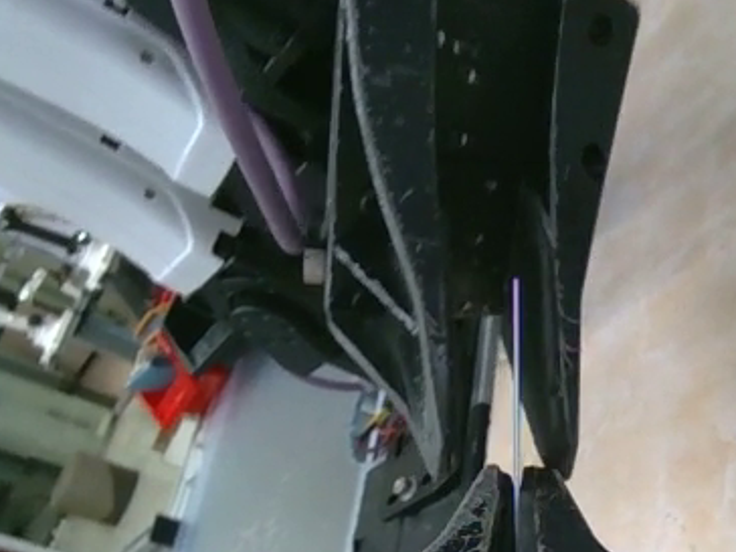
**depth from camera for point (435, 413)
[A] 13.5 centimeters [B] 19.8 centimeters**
B

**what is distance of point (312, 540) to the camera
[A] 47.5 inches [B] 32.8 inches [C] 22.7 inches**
C

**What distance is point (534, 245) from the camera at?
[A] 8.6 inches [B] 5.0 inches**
A

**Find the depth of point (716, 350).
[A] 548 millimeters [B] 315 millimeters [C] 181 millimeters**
B

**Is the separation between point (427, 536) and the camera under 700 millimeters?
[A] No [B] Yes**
B

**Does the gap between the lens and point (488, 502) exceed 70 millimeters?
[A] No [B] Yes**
B

